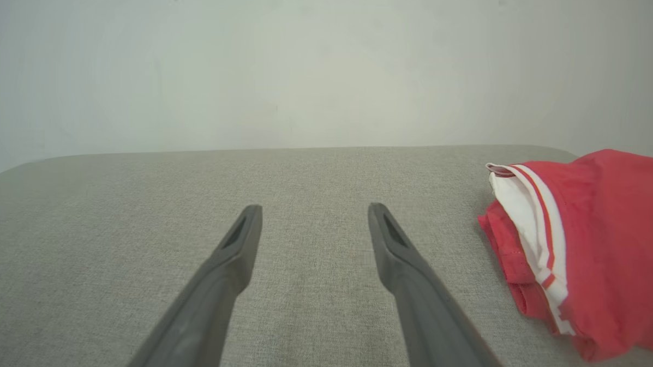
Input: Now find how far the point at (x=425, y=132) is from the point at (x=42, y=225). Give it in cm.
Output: approximately 62.7 centimetres
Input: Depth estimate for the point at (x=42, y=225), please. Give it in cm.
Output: approximately 28.2 centimetres
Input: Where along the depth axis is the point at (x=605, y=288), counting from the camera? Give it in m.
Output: approximately 0.143 metres
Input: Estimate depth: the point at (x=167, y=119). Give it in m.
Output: approximately 0.617 metres
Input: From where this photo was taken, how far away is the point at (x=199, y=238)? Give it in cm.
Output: approximately 25.0 centimetres
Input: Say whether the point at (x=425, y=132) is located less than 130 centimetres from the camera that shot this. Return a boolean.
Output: true
